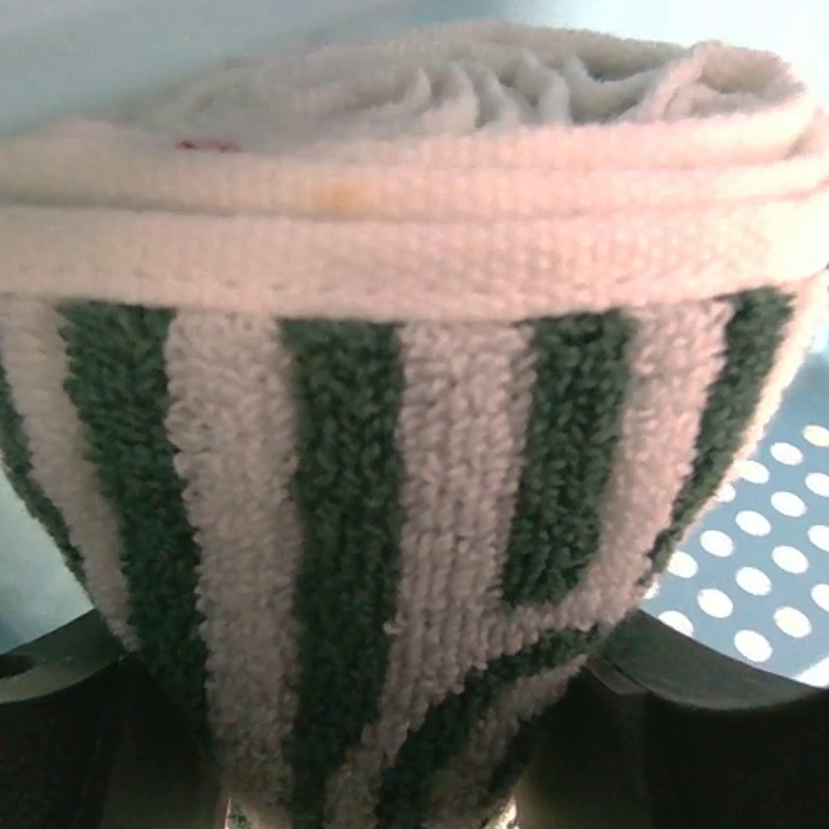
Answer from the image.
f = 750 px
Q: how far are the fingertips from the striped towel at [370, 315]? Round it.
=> 10 cm.
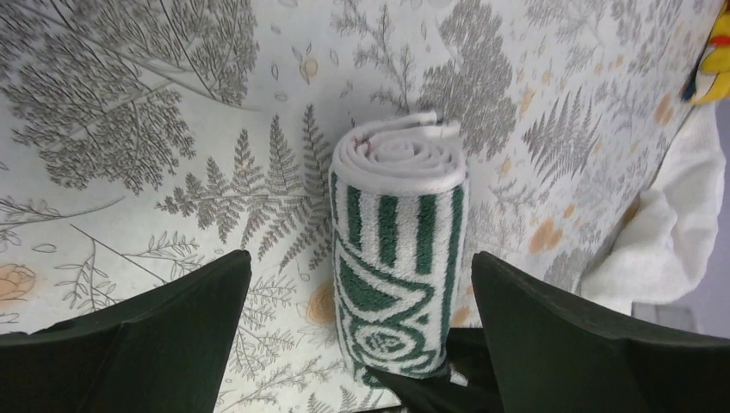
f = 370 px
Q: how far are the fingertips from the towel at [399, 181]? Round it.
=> 4 cm.
